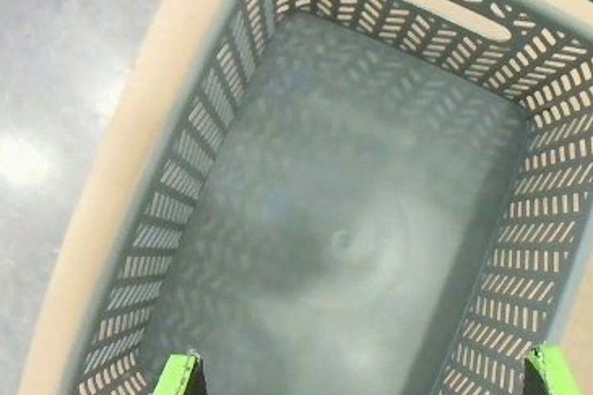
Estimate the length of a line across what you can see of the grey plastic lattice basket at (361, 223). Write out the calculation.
Real size ≈ 22.4 cm
Opposite edges: (155, 155), (561, 323)
Size in the image = √((561 - 155)² + (323 - 155)²) = 439 px
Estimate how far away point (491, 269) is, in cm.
39.5
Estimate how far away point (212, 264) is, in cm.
38.9
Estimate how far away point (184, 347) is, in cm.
38.0
